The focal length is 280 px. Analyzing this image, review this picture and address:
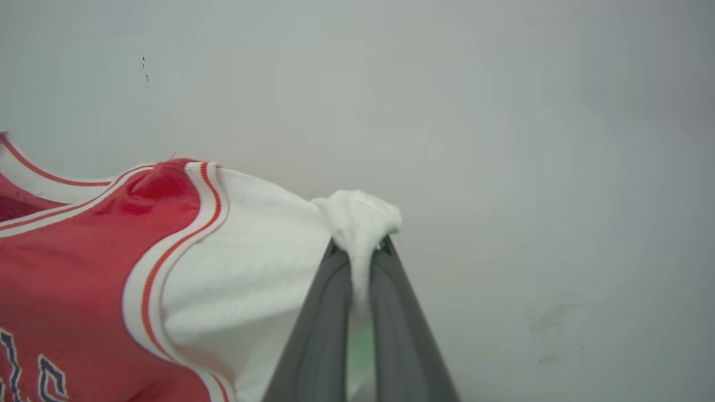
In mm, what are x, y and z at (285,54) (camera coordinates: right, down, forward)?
(-100, -202, 384)

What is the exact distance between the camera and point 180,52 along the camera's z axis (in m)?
0.393

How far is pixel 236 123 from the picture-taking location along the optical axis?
416 millimetres

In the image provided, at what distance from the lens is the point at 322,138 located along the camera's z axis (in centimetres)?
41.3

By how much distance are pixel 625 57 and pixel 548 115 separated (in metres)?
0.112

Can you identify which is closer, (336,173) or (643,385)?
(336,173)

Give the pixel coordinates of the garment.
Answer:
[84,279]

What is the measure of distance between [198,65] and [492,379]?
0.761m

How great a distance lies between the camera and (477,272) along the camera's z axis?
17.86 inches

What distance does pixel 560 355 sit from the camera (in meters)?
0.492

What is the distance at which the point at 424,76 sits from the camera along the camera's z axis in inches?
14.73

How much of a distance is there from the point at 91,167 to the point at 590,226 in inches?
32.91

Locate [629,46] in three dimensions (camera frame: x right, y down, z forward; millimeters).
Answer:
(277, -152, 258)

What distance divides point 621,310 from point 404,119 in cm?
50.9

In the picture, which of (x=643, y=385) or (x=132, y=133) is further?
(x=643, y=385)

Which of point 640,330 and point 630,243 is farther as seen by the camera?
point 640,330

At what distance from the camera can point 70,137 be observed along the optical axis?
17.57 inches

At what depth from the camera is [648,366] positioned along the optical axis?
48.8cm
